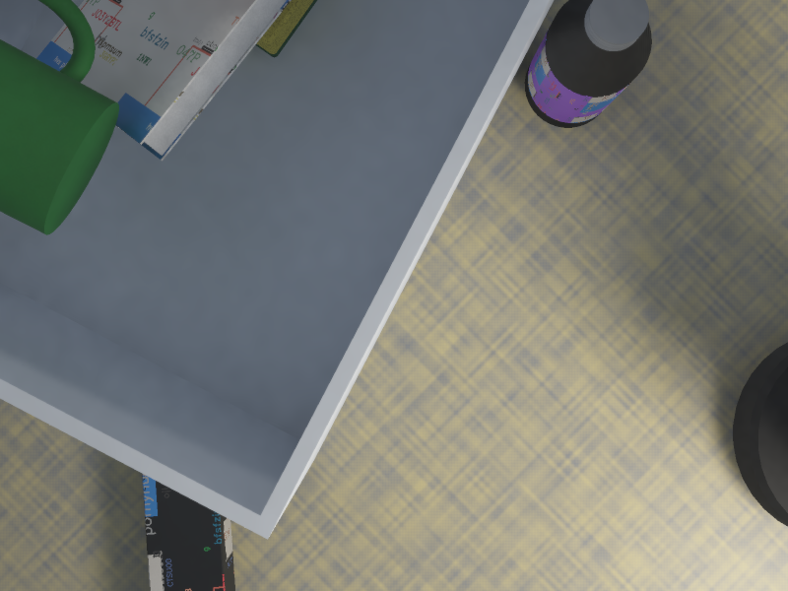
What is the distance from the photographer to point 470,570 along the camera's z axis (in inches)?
23.37

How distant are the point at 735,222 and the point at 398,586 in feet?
1.055

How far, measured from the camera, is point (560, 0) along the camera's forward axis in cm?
60.4

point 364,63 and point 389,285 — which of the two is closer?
point 389,285

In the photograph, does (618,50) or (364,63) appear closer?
(618,50)

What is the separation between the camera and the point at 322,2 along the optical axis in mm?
601

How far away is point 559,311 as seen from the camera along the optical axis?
59.8 cm

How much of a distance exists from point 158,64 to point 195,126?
5.35 inches

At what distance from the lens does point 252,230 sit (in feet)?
1.959

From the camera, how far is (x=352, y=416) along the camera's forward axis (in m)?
0.596

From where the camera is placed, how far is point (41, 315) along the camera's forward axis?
0.558 metres

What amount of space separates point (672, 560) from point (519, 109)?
0.308 meters

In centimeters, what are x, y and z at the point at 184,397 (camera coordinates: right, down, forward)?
(-12.2, 5.9, 53.6)

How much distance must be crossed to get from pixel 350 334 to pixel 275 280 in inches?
2.35

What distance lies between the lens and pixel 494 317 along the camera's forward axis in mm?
598

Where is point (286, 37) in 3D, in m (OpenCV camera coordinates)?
(-0.069, -0.165, 0.591)

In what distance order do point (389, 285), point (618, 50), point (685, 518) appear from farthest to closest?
point (685, 518), point (618, 50), point (389, 285)
